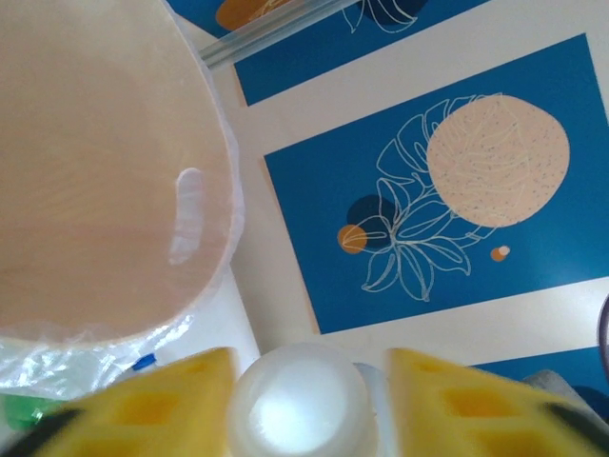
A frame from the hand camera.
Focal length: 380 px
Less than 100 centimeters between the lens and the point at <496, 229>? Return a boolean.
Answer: true
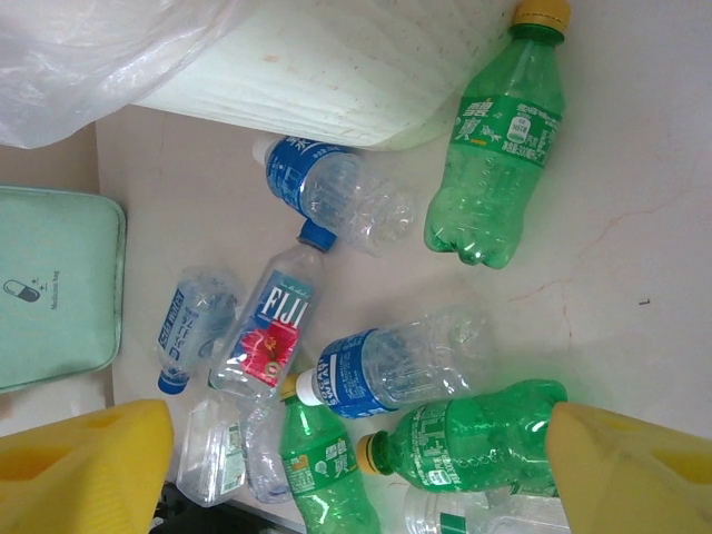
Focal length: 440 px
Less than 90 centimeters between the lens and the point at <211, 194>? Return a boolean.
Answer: true
